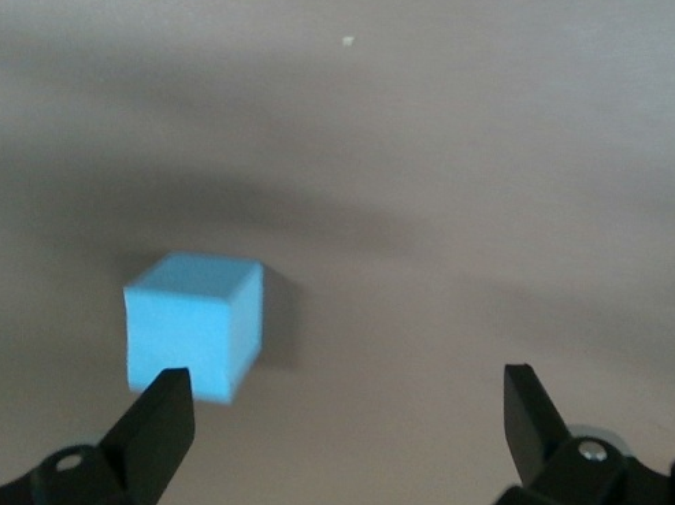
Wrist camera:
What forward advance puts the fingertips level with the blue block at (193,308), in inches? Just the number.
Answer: 4.5
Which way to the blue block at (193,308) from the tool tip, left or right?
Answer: left
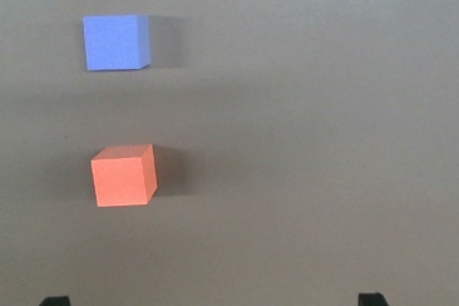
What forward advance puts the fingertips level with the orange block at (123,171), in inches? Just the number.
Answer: 16.4
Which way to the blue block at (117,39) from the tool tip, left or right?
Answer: left
